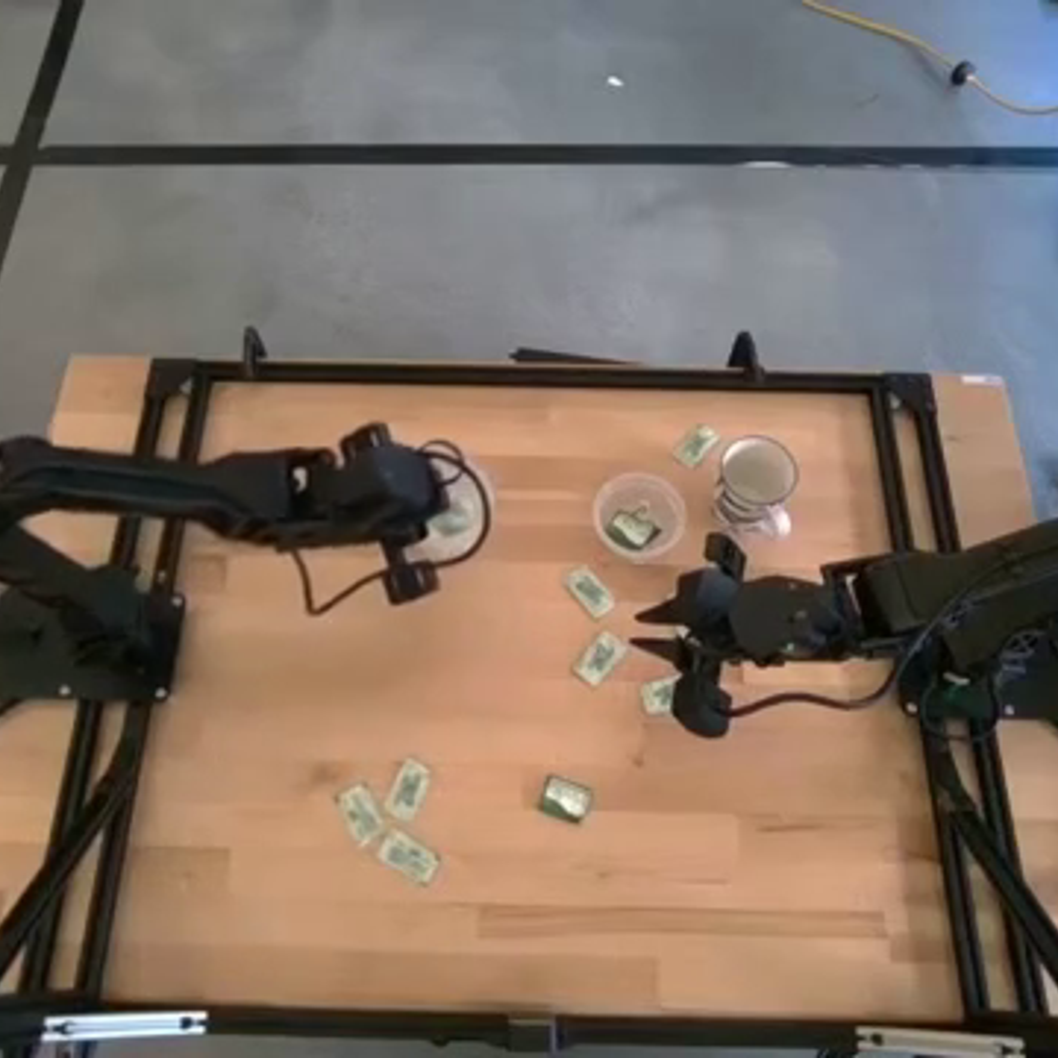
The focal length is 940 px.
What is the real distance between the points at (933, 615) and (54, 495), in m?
0.68
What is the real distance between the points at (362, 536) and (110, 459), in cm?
24.0
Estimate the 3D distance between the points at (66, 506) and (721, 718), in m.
0.57
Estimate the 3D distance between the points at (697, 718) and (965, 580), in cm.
24.4
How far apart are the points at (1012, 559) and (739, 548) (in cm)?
24.2
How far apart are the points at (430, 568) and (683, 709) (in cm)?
28.1
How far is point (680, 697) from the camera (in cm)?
82.0
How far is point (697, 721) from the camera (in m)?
0.82
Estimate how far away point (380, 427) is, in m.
0.94
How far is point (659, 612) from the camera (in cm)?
90.4
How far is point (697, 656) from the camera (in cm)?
85.5
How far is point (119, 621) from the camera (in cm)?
90.0
